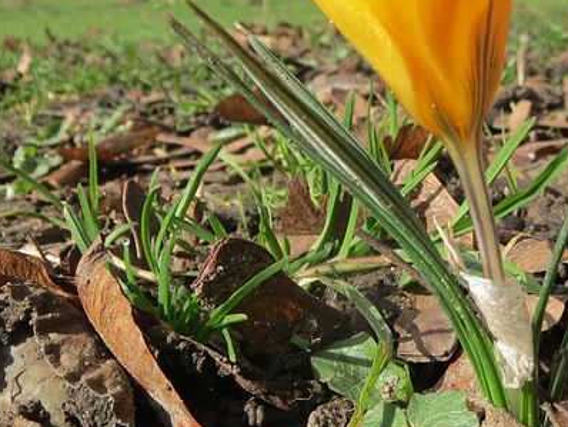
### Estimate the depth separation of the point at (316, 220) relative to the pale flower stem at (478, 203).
The gap is 0.076 m.

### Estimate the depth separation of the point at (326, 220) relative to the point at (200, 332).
The gap is 0.030 m.

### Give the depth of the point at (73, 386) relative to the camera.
Approximately 0.179 m.

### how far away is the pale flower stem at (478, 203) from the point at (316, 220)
0.080 m

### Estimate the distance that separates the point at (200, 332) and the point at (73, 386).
Around 0.021 m.

